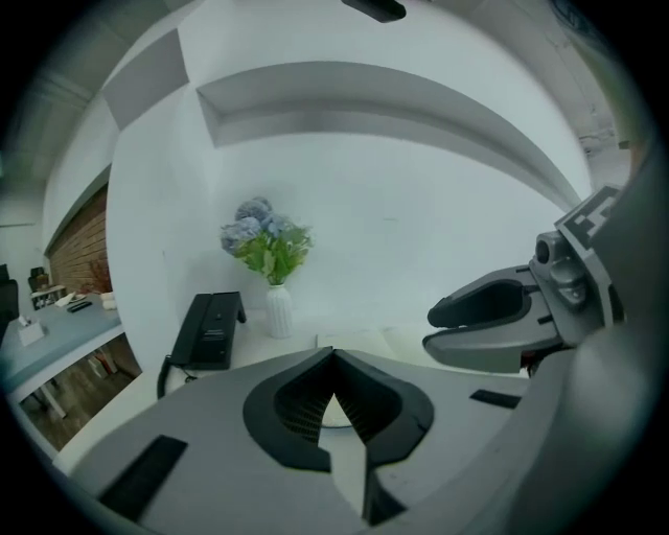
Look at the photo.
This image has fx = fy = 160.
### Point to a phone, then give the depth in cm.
(210, 329), 25.4cm

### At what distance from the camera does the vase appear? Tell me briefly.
About 31.9cm from the camera.

